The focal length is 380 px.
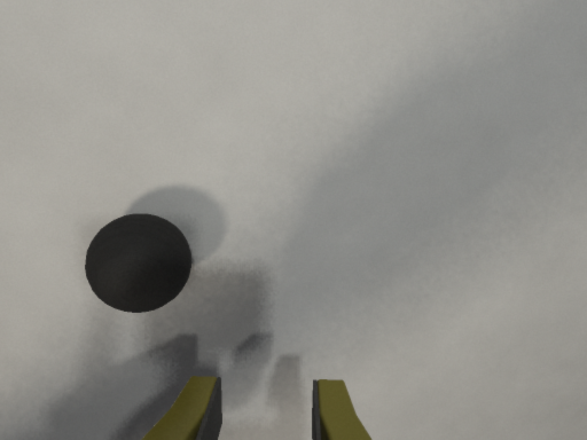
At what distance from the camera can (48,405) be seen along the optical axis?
8.45 inches

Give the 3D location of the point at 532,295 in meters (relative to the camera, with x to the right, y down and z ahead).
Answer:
(0.157, 0.049, 0.247)

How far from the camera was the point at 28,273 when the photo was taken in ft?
0.59

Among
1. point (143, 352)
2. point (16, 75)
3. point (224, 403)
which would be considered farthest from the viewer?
point (224, 403)

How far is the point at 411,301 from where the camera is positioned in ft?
0.76

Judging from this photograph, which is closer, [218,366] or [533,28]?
[533,28]

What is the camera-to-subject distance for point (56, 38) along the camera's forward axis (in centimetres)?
14.2

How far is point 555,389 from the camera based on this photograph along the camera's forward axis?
11.66 inches

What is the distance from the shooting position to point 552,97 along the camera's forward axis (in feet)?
0.62

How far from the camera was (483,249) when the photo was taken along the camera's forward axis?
223mm

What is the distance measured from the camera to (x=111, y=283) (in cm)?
14.3

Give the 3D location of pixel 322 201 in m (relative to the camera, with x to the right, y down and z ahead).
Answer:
(0.015, -0.010, 0.191)

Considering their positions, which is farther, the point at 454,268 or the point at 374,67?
the point at 454,268

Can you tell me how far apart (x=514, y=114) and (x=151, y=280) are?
18.8cm

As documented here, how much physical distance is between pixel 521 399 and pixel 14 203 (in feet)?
1.18

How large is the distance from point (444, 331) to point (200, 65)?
21.5 cm

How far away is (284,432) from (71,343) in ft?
0.50

